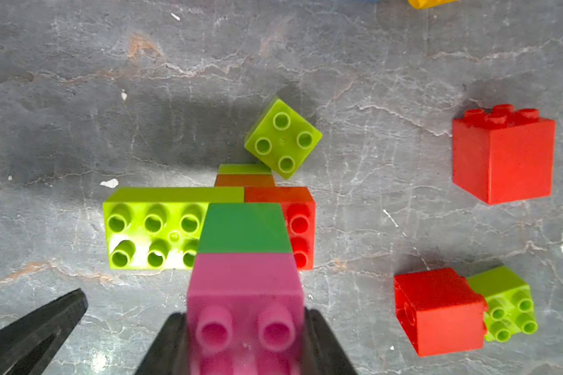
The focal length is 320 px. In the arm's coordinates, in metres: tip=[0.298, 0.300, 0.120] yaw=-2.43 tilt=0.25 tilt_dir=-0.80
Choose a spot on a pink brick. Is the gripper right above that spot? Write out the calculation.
Pink brick: pixel (245, 285)
Going straight down, the gripper lands at: (245, 327)
Offset right in the picture ≈ 0.000 m
Offset up in the picture ≈ 0.015 m
Picture right, in the arm's axes = (cos(yaw), sin(yaw)) = (cos(-2.43), sin(-2.43)) = (-0.757, -0.653)
Picture up, in the arm's axes = (-sin(yaw), cos(yaw)) = (0.653, -0.757)
Move = offset right × picture right + offset up × picture up = 0.000 × (-0.757, -0.653) + 0.015 × (0.653, -0.757) = (0.010, -0.011) m
New position = tip + move = (0.298, 0.300) + (0.010, -0.011) = (0.308, 0.289) m
Length of the move = √(0.010² + (-0.011)²) = 0.015 m
Lined up (within 0.02 m)? 0.015 < 0.02, so yes
